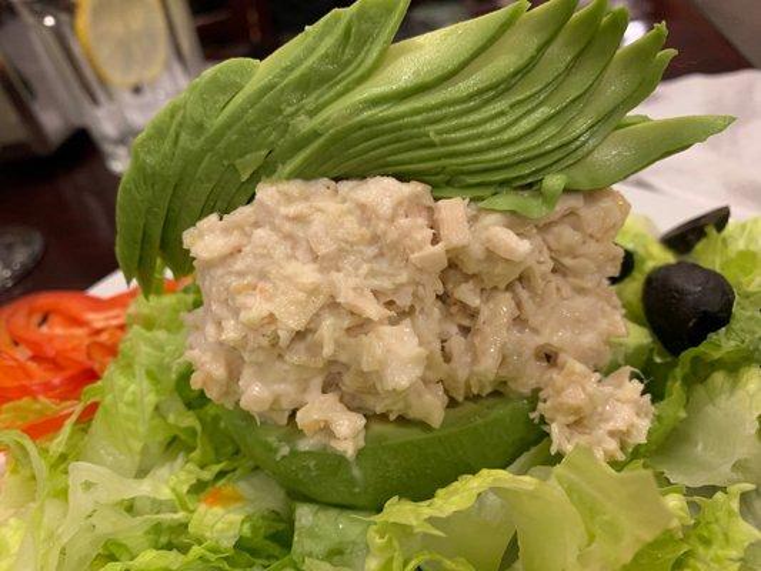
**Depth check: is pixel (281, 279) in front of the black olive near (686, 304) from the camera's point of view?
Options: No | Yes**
Yes

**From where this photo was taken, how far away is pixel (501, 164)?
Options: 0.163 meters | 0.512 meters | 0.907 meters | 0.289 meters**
0.289 meters

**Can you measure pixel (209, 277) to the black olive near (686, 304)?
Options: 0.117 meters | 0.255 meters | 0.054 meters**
0.117 meters

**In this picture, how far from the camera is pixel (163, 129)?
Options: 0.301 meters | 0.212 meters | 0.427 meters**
0.301 meters

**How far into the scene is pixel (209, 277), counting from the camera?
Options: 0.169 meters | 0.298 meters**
0.298 meters

